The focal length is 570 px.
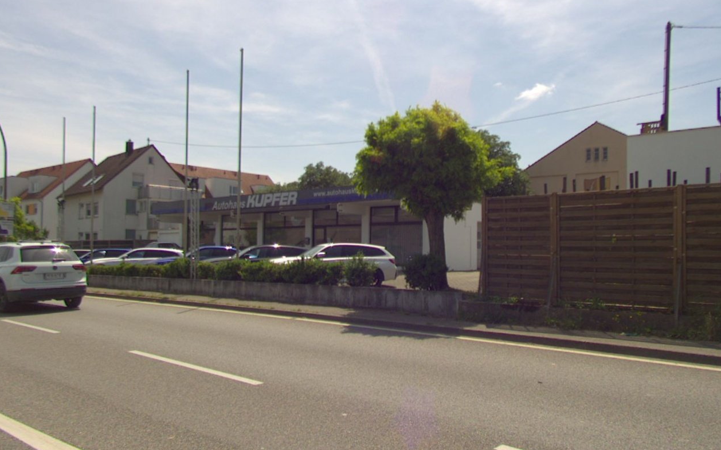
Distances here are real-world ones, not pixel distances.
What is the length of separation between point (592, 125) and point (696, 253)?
50.3m

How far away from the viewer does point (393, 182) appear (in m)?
12.1

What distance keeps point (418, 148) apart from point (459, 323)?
11.2 ft

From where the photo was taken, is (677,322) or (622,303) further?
(622,303)

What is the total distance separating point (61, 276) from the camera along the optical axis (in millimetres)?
12695

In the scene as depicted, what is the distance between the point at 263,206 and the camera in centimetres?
3042

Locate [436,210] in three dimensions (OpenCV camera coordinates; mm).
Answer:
(1626, -291, 12258)

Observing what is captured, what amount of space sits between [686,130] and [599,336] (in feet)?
44.3

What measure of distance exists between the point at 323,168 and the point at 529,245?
56407mm

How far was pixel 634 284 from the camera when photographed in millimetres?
8679

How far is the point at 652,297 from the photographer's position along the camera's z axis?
27.9 feet

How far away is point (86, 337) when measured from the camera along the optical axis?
965cm

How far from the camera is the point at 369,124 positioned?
1210 centimetres

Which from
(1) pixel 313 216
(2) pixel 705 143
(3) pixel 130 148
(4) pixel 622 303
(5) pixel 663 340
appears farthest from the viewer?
(3) pixel 130 148

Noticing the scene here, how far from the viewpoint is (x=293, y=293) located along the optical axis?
14.1 m

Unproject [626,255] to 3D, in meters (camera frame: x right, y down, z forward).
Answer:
(4.09, 0.45, 8.76)

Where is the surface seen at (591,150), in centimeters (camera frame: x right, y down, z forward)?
(2198, -688, 5435)

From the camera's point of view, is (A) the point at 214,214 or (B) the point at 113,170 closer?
(A) the point at 214,214

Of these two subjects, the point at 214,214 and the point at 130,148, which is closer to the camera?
the point at 214,214

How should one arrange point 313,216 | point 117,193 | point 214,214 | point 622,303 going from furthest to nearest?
point 117,193 → point 214,214 → point 313,216 → point 622,303

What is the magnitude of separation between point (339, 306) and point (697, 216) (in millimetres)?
7416

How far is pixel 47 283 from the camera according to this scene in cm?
1250

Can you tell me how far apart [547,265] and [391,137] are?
389 cm
